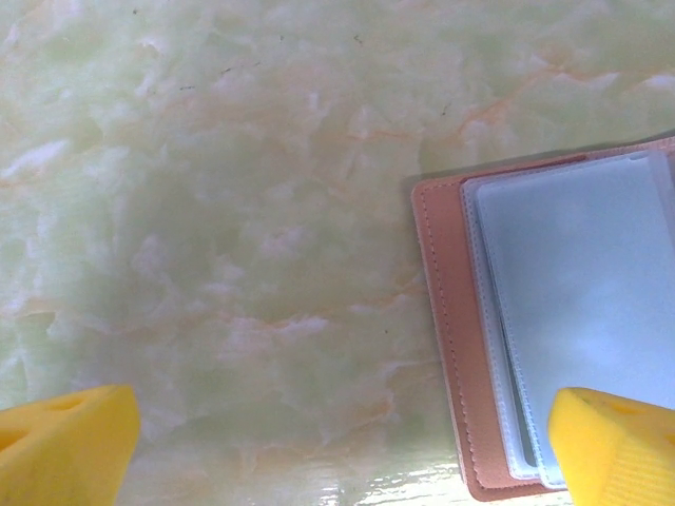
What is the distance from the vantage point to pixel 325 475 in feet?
0.458

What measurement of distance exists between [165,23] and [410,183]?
11.6 centimetres

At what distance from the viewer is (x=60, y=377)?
15.1 centimetres

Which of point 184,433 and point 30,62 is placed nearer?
point 184,433

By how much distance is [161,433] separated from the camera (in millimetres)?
146

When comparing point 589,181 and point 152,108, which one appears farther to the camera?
point 152,108

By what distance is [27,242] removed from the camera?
0.158m

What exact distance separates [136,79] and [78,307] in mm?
90

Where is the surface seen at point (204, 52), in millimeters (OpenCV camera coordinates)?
(-52, -78, 159)

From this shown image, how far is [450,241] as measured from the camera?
0.143 meters

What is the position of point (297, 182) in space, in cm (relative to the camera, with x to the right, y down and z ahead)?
(-1.4, -2.5, 15.0)

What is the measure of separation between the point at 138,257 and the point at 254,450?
0.081 metres

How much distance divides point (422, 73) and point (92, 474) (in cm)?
15.1

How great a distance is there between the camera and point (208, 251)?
151 mm

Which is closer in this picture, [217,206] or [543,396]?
[543,396]

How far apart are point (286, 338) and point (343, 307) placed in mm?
23

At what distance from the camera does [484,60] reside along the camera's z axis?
0.149m

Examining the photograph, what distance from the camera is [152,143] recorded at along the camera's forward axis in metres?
0.157

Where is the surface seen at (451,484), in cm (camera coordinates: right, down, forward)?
(3.8, 7.6, 13.6)

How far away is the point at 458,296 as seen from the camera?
0.463 feet

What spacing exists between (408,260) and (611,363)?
71 millimetres
